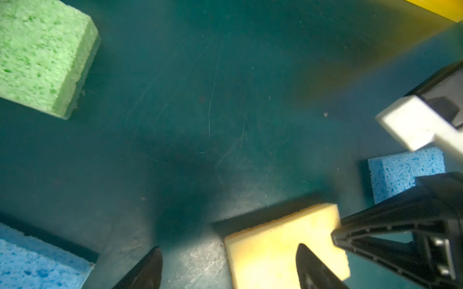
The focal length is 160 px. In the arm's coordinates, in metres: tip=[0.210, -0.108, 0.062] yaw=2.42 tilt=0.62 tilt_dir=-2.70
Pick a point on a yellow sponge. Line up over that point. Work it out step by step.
Yellow sponge: pixel (262, 247)
Where the gripper would land: (209, 224)
Gap right in the image ≈ 0.041 m
Gap up in the image ≈ -0.015 m
Image right, in the arm's axes = (cos(yaw), sin(yaw)) = (cos(2.42), sin(2.42)) = (-0.751, 0.661)
Image up, in the arm's axes = (-sin(yaw), cos(yaw)) = (-0.661, -0.751)
Move = gap right × image right + gap up × image up = 0.041 × (-0.751, 0.661) + (-0.015) × (-0.661, -0.751) = (-0.021, 0.038) m
Target = tip + move = (0.210, -0.108) + (-0.021, 0.038) = (0.189, -0.070) m
Length of the move = √((-0.021)² + 0.038²) = 0.043 m
Lined up before moving (within 0.02 m)? 0.043 ≥ 0.02, so no
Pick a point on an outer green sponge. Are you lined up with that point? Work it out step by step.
Outer green sponge: pixel (49, 34)
Where the gripper would land: (209, 224)
Gap right in the image ≈ -0.113 m
Gap up in the image ≈ 0.131 m
Image right, in the arm's axes = (cos(yaw), sin(yaw)) = (cos(2.42), sin(2.42)) = (-0.751, 0.661)
Image up, in the arm's axes = (-sin(yaw), cos(yaw)) = (-0.661, -0.751)
Move = gap right × image right + gap up × image up = -0.113 × (-0.751, 0.661) + 0.131 × (-0.661, -0.751) = (-0.002, -0.173) m
Target = tip + move = (0.210, -0.108) + (-0.002, -0.173) = (0.208, -0.281) m
Length of the move = √((-0.002)² + (-0.173)²) = 0.173 m
Lined up (within 0.02 m)? 0.173 ≥ 0.02, so no
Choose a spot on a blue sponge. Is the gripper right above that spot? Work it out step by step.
Blue sponge: pixel (394, 170)
Where the gripper would land: (209, 224)
Gap right in the image ≈ 0.221 m
Gap up in the image ≈ 0.047 m
Image right, in the arm's axes = (cos(yaw), sin(yaw)) = (cos(2.42), sin(2.42)) = (-0.751, 0.661)
Image up, in the arm's axes = (-sin(yaw), cos(yaw)) = (-0.661, -0.751)
Move = gap right × image right + gap up × image up = 0.221 × (-0.751, 0.661) + 0.047 × (-0.661, -0.751) = (-0.197, 0.111) m
Target = tip + move = (0.210, -0.108) + (-0.197, 0.111) = (0.013, 0.003) m
Length of the move = √((-0.197)² + 0.111²) = 0.226 m
Lined up (within 0.02 m)? 0.226 ≥ 0.02, so no
